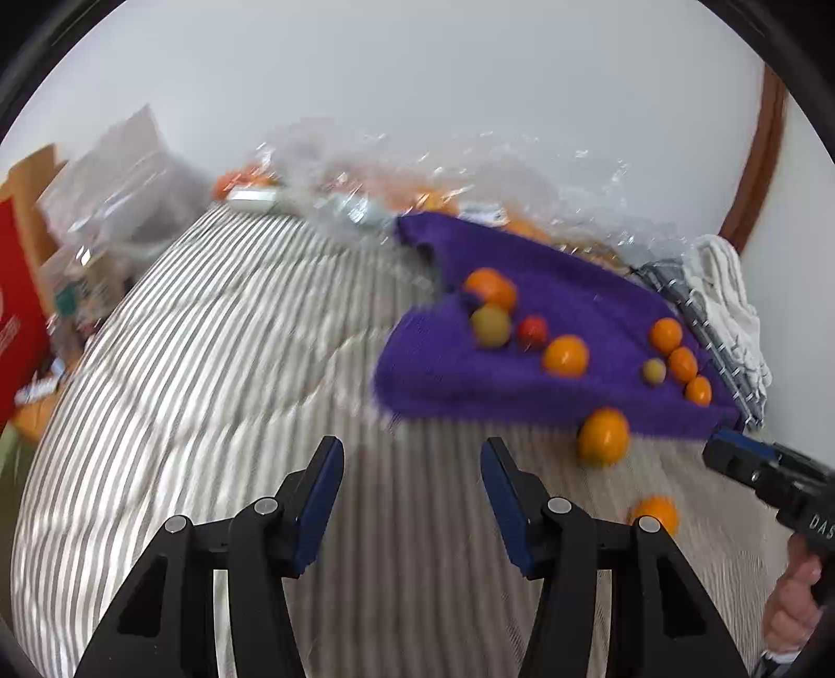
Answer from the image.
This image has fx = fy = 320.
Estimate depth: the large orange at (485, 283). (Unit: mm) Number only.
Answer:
210
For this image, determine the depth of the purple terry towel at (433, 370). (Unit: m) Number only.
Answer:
0.145
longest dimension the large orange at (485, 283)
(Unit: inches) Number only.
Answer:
1.5
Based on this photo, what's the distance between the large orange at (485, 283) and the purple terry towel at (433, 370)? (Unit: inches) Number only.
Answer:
3.8
